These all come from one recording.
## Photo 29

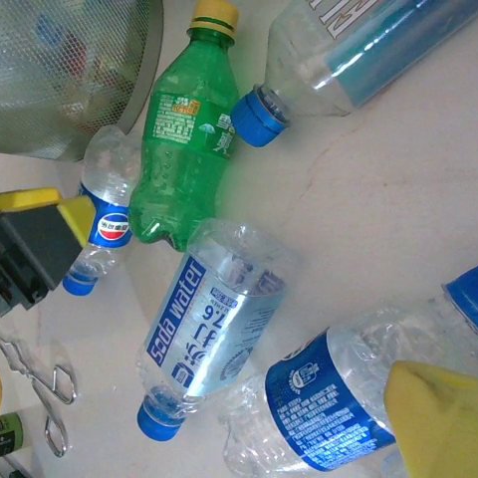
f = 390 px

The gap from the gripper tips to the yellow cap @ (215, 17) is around 229 mm.
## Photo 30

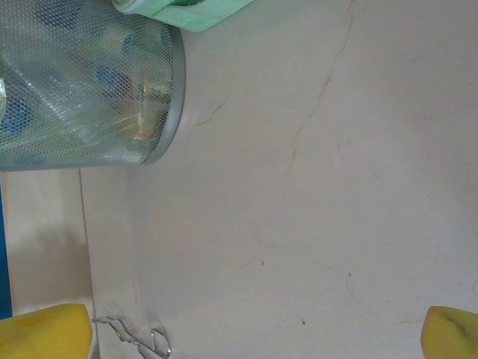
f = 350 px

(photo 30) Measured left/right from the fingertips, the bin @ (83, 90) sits 162 mm left.
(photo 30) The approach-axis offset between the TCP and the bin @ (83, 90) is 267 mm.
